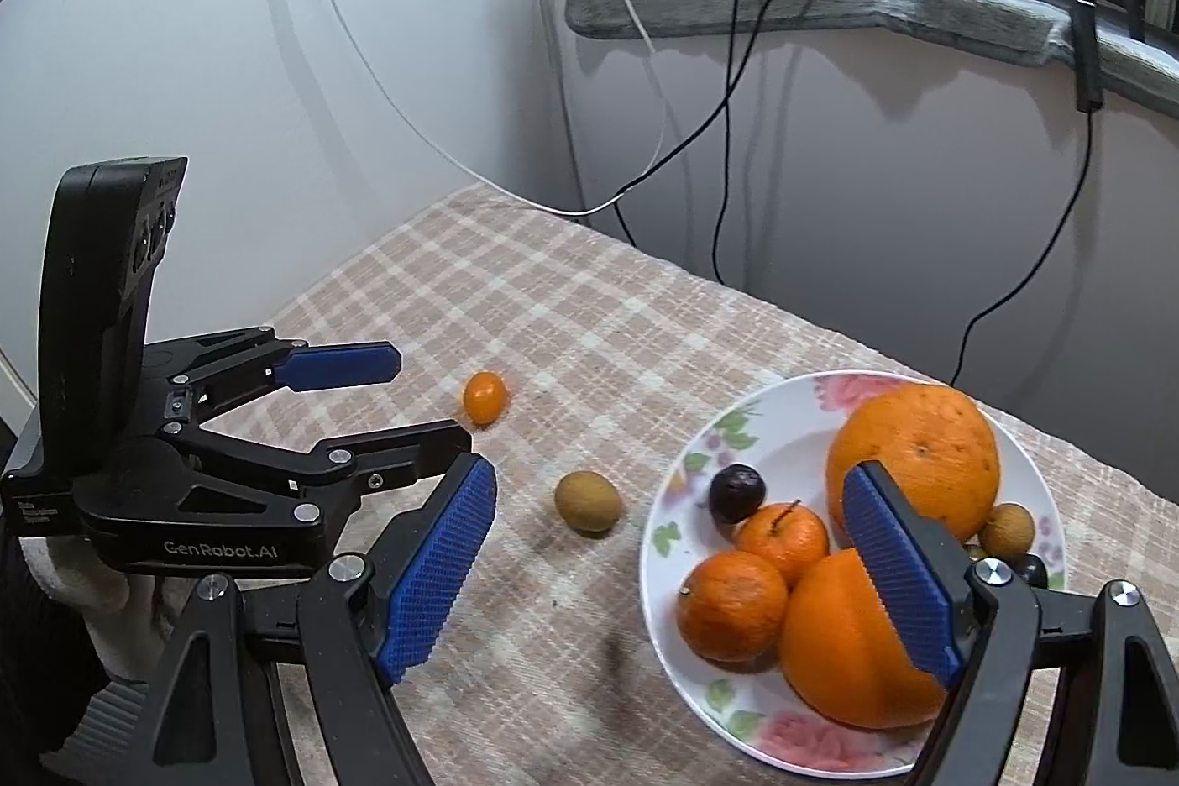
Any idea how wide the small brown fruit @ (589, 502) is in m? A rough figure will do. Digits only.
0.03
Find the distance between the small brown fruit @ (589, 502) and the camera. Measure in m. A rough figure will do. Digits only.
0.21
